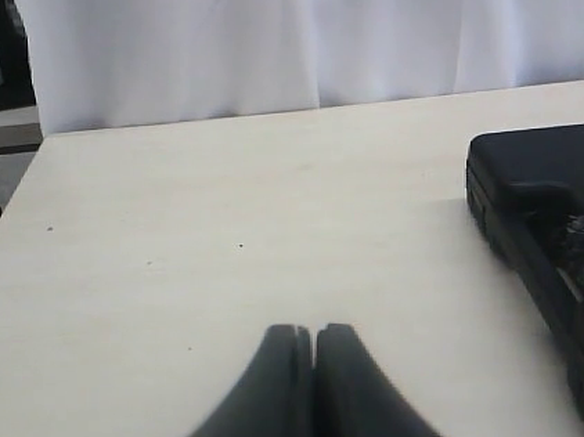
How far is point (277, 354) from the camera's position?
3.97 inches

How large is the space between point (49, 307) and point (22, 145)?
0.339 metres

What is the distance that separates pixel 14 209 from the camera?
0.563m

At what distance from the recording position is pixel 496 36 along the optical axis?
0.658 m

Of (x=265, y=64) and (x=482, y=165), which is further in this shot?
(x=265, y=64)

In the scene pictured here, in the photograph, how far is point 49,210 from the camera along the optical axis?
558mm

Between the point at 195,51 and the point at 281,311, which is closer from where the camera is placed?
the point at 281,311

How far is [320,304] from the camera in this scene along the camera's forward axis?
0.426 meters

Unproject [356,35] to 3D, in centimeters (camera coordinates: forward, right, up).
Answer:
(65.4, 6.2, 17.6)

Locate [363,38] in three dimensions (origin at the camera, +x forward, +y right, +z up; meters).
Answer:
(0.655, 0.069, 0.174)

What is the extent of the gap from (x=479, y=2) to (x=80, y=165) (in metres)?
0.398

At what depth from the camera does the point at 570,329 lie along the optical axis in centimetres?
33.0

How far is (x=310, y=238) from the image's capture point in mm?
489

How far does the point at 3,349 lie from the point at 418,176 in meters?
0.327

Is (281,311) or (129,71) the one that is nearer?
(281,311)

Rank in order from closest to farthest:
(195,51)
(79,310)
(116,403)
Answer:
(116,403) < (79,310) < (195,51)

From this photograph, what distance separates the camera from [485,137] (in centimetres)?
48.3

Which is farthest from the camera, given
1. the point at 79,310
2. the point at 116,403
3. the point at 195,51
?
the point at 195,51

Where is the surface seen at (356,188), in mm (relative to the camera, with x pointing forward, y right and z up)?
(544, 52, 24)

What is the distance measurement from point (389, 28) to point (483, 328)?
0.357 meters

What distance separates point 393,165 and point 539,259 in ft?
0.688

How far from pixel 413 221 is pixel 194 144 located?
0.790ft

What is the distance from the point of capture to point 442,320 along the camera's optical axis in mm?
402
